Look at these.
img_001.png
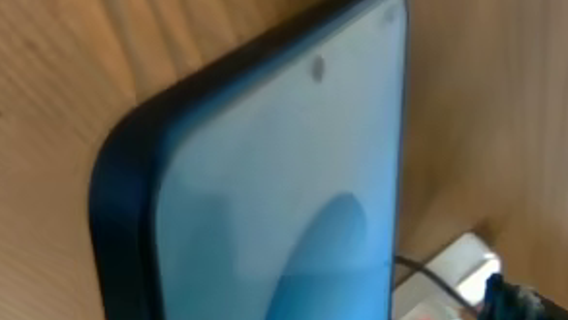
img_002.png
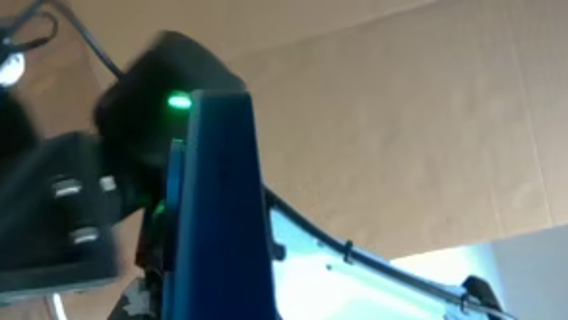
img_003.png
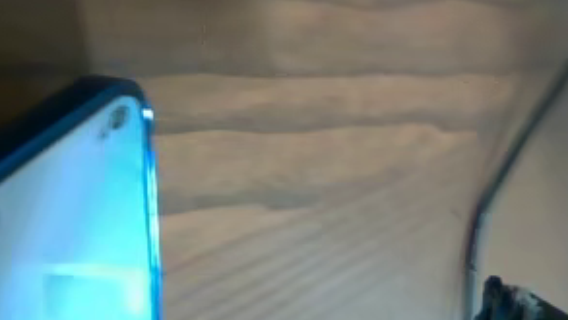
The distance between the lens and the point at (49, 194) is 87 millimetres.
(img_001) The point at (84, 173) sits 279 millimetres from the camera.
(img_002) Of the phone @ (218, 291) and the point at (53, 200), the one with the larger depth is the point at (53, 200).
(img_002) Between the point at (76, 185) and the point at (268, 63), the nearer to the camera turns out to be the point at (76, 185).
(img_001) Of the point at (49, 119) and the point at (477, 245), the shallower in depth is the point at (49, 119).
